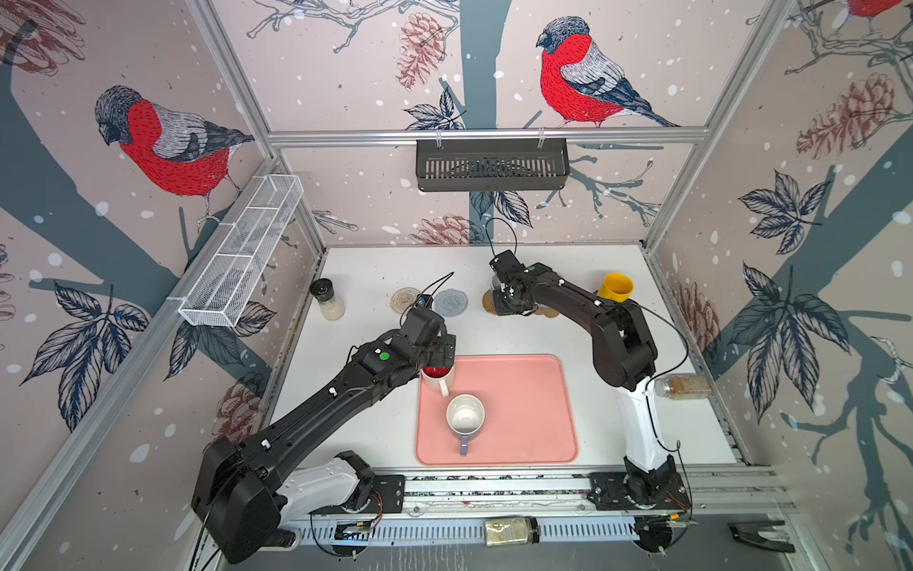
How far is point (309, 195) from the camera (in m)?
1.111
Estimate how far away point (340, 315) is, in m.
1.044
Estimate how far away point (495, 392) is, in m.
0.884
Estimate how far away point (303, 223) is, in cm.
116.7
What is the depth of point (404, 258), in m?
1.261
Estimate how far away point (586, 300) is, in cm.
62.7
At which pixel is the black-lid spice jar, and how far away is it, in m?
(322, 290), 0.974 m
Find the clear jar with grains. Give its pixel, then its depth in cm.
(687, 386), 85.0 cm
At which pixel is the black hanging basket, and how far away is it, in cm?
(490, 166), 107.3 cm
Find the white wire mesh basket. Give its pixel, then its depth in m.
(277, 195), 0.938 m
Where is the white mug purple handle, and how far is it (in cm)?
(465, 415), 84.6 cm
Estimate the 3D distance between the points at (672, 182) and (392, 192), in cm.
88.6
